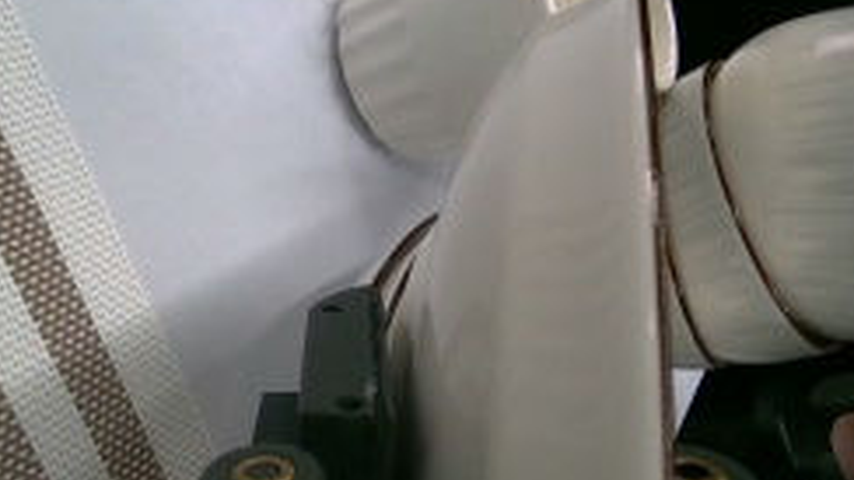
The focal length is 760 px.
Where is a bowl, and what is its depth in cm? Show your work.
Location: (799, 89)
Edge pixels: (799, 19), (799, 317)
Size in the image = 317 - 19 = 298 px
Physical size ≈ 9.7 cm
Depth = focal length · physical size / size in the image = 760 · 9.7 / 298 = 24.7 cm
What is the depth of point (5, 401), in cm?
13.6
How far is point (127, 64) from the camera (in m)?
0.166
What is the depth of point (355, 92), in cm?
22.3
